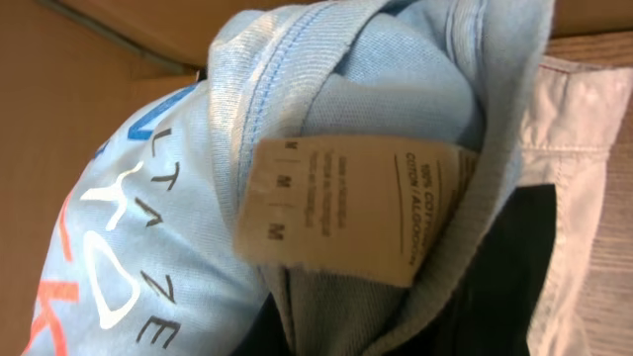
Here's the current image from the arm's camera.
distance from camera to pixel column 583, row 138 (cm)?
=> 15.6 cm from the camera.
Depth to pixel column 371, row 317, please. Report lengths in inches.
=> Its depth is about 2.7 in.
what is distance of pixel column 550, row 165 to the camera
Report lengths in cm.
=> It's about 15.8 cm away.
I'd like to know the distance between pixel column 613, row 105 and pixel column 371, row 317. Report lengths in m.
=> 0.163 m or so.
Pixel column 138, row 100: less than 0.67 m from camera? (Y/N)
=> Y
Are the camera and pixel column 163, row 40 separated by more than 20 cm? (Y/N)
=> Y
